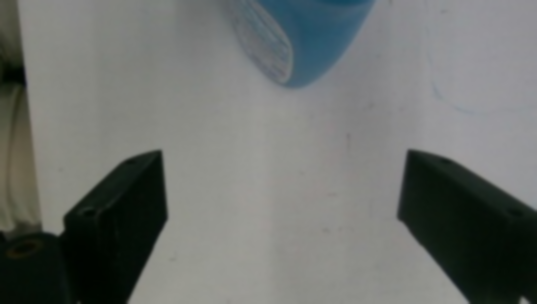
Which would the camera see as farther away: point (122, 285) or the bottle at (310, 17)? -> bottle at (310, 17)
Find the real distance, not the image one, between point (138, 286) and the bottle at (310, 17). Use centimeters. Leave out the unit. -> 22.8
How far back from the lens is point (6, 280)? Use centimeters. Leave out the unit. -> 5.2
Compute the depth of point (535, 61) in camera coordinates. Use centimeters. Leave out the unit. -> 24.2
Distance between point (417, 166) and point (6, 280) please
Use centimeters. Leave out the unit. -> 10.0
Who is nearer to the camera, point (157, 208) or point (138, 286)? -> point (157, 208)
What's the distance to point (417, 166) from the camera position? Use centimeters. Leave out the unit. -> 9.7
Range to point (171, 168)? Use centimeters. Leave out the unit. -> 23.9
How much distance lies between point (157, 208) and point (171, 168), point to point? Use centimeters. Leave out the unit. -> 15.2
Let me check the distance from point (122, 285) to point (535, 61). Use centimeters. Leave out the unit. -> 29.6
